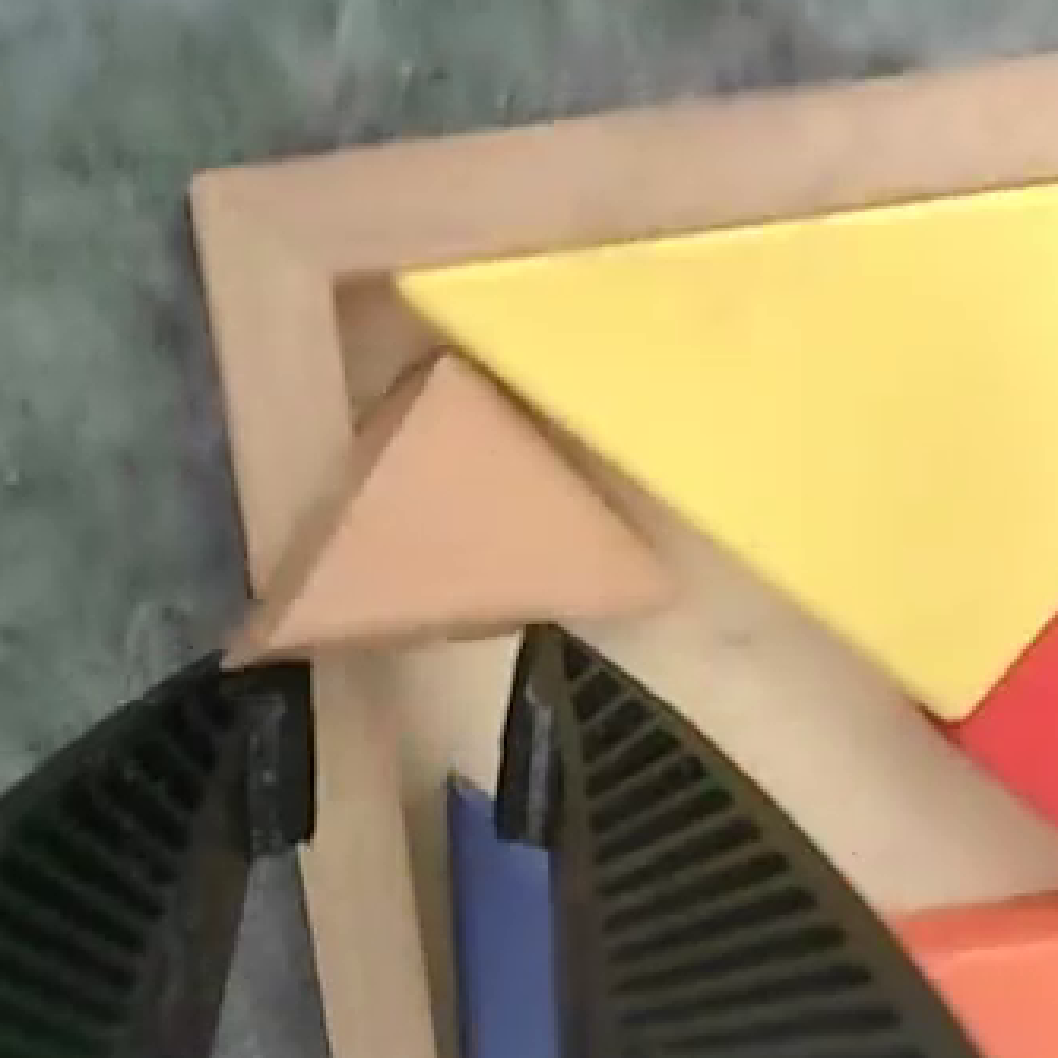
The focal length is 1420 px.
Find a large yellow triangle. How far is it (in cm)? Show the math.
Location: (913, 407)
Endpoints: (903, 207), (972, 703)
Size in the image = sqrt((972 - 903)^2 + (703 - 207)^2) = 501 px
Real size ≈ 4.7 cm
Depth = focal length * real size / size in the image = 1420 * 4.7 / 501 = 13.3 cm
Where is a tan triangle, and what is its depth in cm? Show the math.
Location: (454, 527)
Endpoints: (418, 368), (452, 632)
Size in the image = sqrt((452 - 418)^2 + (632 - 368)^2) = 266 px
Real size ≈ 2.2 cm
Depth = focal length * real size / size in the image = 1420 * 2.2 / 266 = 11.7 cm
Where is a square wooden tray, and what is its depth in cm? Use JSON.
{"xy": [308, 239], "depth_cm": 11.7}
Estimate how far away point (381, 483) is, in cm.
11.8
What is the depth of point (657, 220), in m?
0.12
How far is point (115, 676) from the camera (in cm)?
13.2
